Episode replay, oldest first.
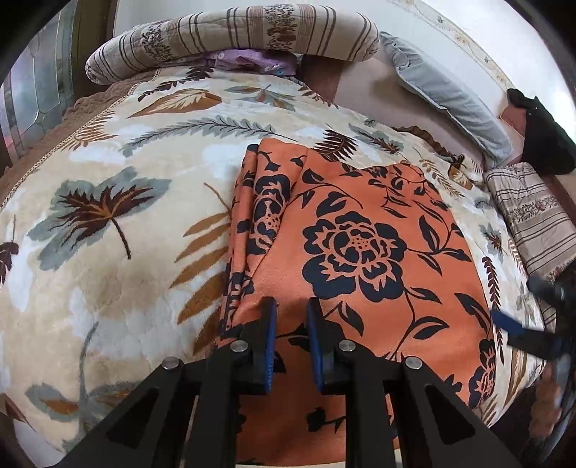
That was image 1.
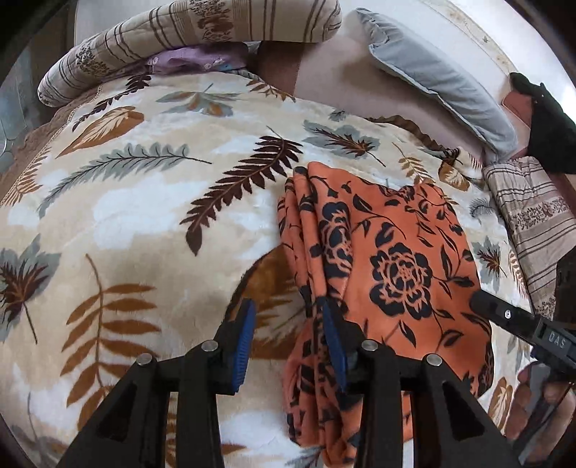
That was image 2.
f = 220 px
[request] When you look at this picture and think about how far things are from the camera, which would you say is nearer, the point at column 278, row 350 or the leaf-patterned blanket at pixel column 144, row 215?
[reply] The point at column 278, row 350
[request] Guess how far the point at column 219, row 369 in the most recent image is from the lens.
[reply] ~7.0 cm
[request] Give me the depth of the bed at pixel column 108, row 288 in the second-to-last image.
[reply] ~11.7 cm
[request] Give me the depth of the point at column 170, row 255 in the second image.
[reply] ~17.1 cm
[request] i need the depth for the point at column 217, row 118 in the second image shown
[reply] ~29.3 cm
